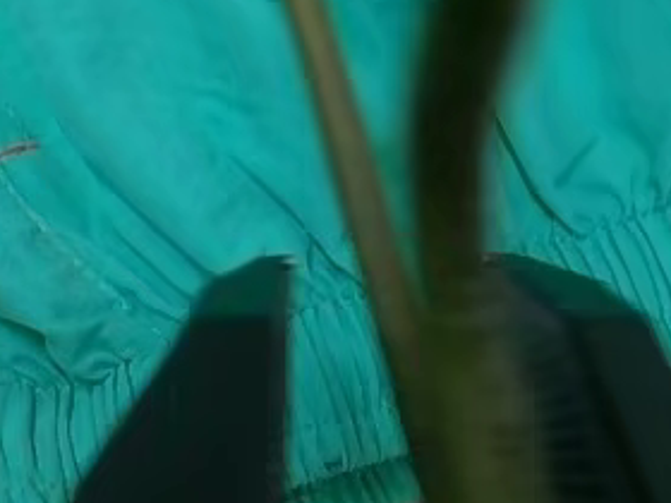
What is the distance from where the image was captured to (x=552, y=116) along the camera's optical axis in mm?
128

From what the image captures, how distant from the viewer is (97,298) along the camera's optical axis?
125 millimetres

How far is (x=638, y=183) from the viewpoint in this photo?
128 millimetres

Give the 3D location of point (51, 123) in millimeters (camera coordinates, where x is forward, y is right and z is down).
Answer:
(132, -40, -18)

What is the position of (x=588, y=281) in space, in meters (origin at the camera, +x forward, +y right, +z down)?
(0.086, 0.023, 0.003)

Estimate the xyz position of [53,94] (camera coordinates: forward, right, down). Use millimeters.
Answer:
(131, -40, -22)

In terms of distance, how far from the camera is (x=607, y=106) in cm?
12.9

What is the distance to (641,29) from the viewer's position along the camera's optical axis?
131 millimetres

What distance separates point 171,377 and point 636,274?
0.233 feet

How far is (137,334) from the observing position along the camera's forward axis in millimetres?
126

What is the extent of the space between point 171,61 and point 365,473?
6.3 centimetres

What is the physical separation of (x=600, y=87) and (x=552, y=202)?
1.8cm

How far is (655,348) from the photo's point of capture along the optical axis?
7.6cm

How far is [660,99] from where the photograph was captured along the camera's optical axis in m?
0.129

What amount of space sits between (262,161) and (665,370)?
70 millimetres

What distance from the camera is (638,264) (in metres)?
0.124

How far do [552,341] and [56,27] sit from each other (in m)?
0.089
